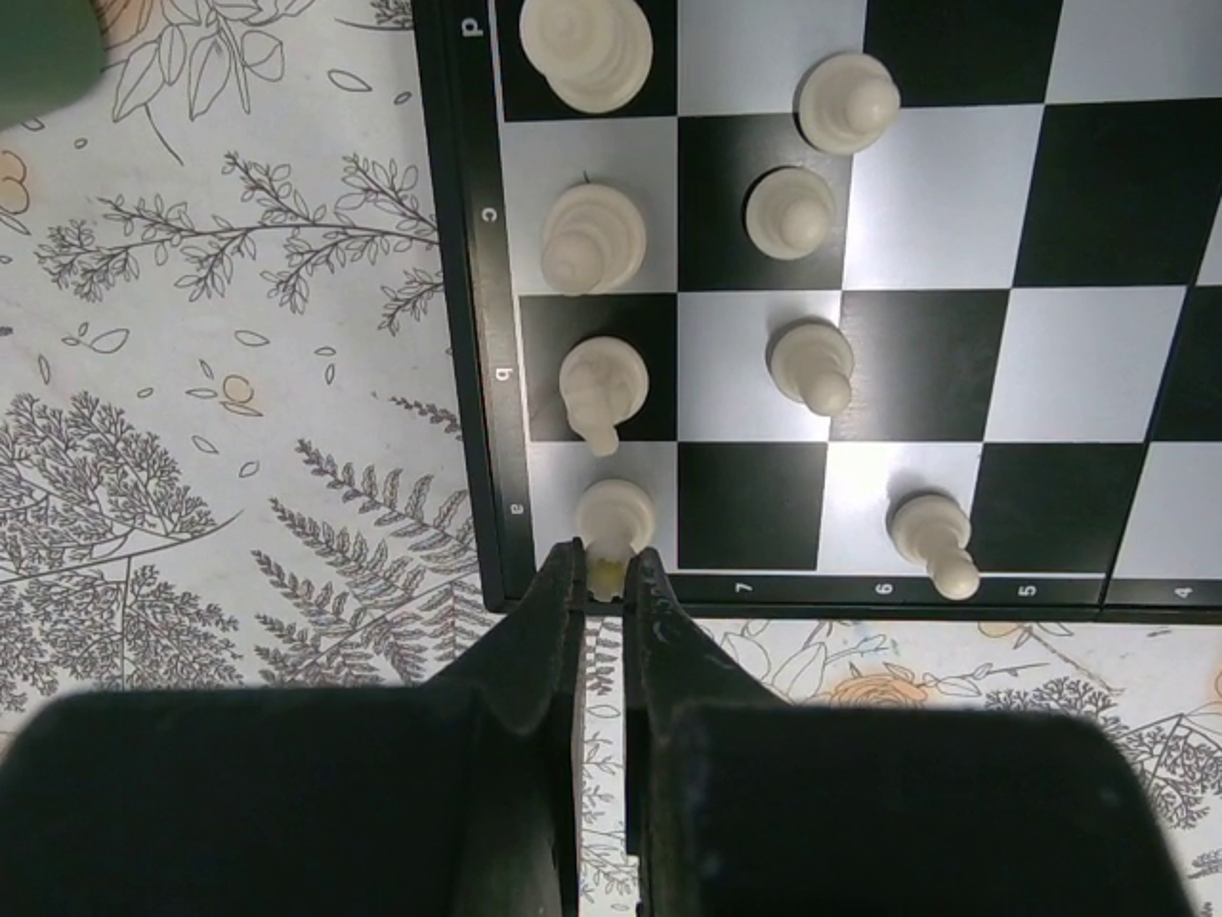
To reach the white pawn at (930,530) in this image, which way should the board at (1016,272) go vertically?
down
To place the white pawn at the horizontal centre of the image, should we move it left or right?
left
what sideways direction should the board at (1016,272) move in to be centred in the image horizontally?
left
